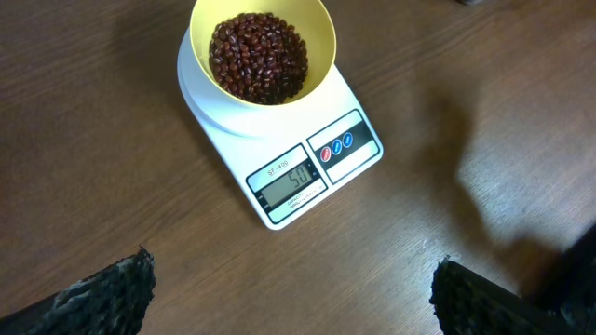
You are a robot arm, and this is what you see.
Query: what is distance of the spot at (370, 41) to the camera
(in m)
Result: roughly 0.363 m
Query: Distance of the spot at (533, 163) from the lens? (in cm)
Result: roughly 39.7 cm
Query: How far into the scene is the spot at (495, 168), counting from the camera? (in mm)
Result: roughly 383 mm
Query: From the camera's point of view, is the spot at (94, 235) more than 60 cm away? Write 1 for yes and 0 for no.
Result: 0
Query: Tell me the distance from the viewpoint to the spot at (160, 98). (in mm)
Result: roughly 305 mm
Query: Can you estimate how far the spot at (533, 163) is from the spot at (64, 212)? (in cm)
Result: roughly 54.2 cm
